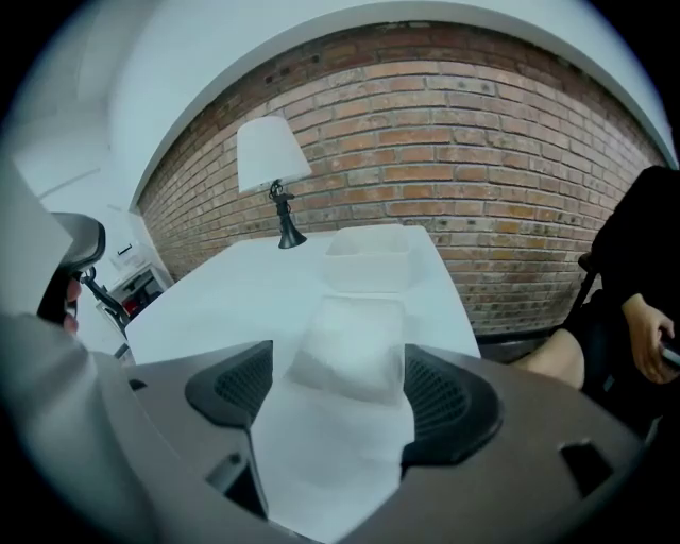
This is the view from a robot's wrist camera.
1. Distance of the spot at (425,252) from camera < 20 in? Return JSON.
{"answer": true}
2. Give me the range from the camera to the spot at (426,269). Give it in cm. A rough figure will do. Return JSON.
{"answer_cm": 27}
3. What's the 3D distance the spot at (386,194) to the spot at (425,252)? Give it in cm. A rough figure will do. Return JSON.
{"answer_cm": 29}
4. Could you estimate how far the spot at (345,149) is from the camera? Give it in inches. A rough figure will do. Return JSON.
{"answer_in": 18}
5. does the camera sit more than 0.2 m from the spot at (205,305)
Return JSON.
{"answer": true}
